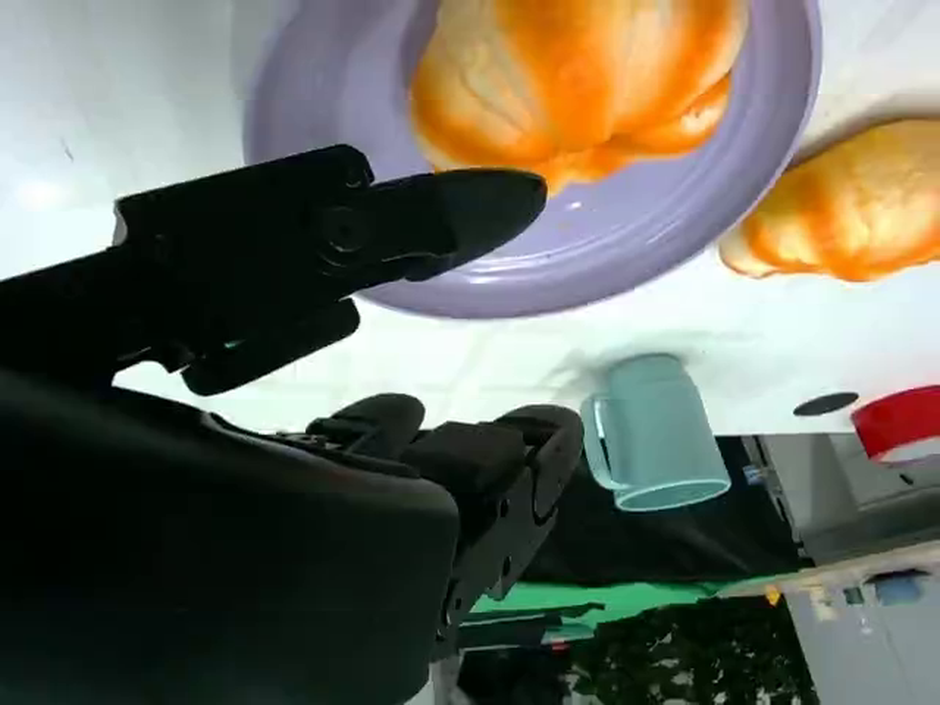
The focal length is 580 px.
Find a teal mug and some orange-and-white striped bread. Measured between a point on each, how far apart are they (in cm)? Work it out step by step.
Teal mug: at (652, 432), depth ≈ 37.9 cm
Orange-and-white striped bread: at (588, 72), depth ≈ 14.2 cm
Difference across the image ≈ 15.0 cm
Depth difference = 37.9 - 14.2 = 23.7 cm
Straight-line distance = sqrt(difference across the image^2 + depth difference^2) = sqrt(15.0^2 + 23.7^2) = 28.0 cm
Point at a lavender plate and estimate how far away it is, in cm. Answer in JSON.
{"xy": [588, 265], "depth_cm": 27.8}
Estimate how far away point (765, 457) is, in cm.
104.5
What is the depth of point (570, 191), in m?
0.246
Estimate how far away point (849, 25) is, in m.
0.195
